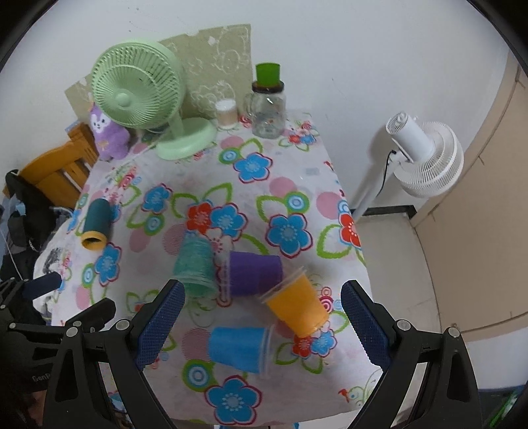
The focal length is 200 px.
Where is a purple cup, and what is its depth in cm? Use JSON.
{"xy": [250, 274], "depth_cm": 25.6}
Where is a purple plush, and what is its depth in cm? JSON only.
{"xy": [112, 137], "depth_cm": 42.5}
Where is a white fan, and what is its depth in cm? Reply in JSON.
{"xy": [428, 163], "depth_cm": 44.5}
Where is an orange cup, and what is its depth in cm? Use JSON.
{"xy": [294, 301], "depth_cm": 23.8}
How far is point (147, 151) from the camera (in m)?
0.489
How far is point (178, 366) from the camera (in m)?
0.244
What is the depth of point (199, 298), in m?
0.301
